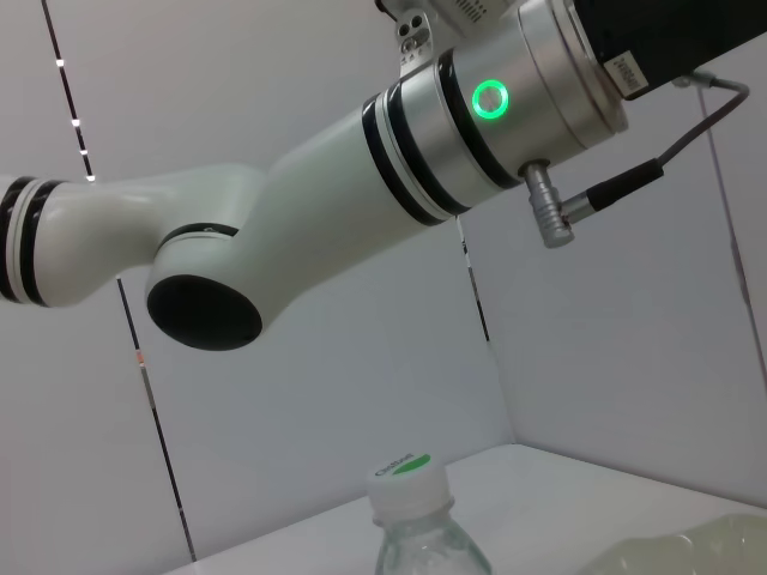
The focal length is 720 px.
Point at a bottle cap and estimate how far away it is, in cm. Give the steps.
Position in the image: (409, 488)
Endpoints: (369, 497), (446, 476)
Span in pixels = √((446 − 369)² + (497 − 476)²) = 80 px
Physical span ≈ 3.1 cm
Distance from the camera = focal length × physical span ÷ span in pixels = 720 × 3.1 ÷ 80 = 27.9 cm
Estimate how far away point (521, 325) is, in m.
0.847
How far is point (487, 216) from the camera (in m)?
0.856
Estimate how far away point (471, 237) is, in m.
0.906
